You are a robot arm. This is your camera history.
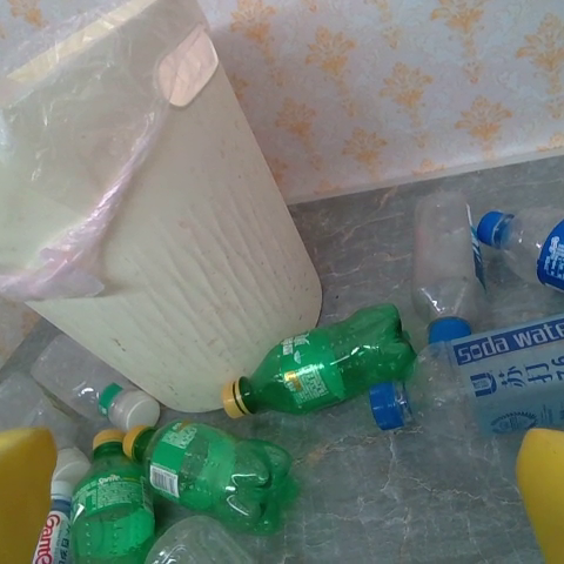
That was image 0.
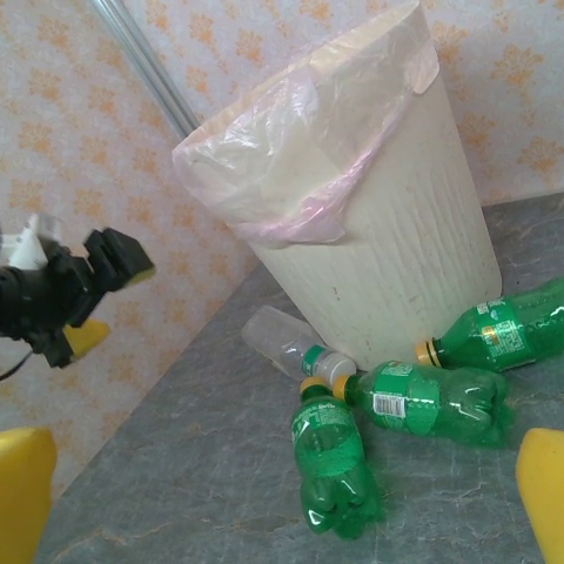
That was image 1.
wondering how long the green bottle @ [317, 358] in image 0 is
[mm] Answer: Approx. 157 mm.
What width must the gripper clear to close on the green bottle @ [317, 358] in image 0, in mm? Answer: Approx. 58 mm.
